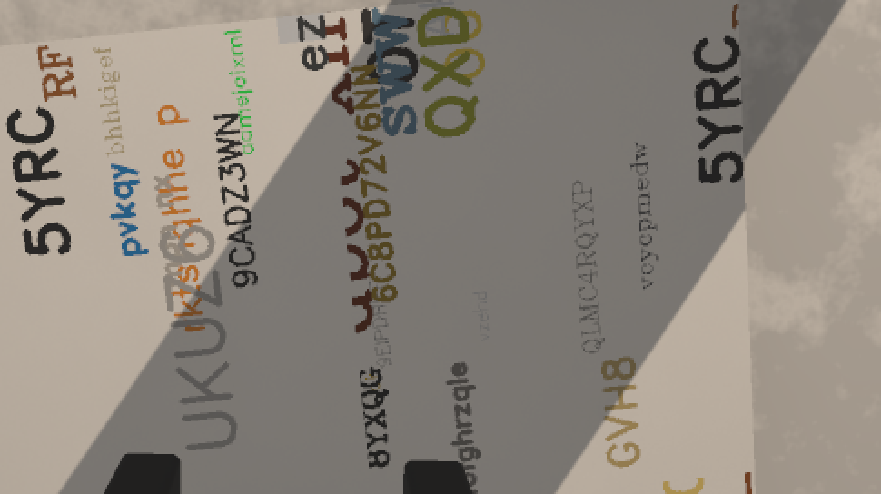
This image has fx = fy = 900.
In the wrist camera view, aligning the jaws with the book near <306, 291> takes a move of 0.0 inches to the right and 0.3 inches up.
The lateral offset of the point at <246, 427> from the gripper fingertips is 0.6 inches to the left.
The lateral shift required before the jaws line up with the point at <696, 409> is 3.9 inches to the right.
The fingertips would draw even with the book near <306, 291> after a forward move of 3.7 inches.
